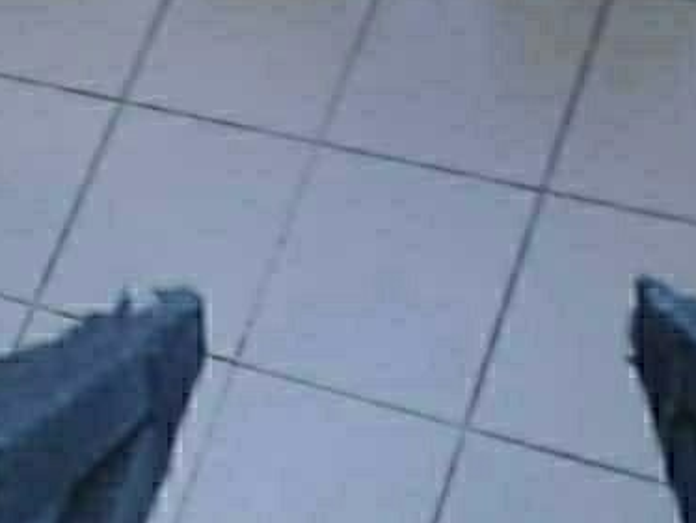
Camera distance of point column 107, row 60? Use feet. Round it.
5 feet

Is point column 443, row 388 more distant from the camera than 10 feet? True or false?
false

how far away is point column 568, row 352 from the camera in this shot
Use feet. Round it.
4 feet

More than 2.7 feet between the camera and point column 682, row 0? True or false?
true

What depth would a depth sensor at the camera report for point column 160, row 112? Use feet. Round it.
5 feet

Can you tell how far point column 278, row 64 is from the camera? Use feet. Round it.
5 feet

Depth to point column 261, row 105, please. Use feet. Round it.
5 feet

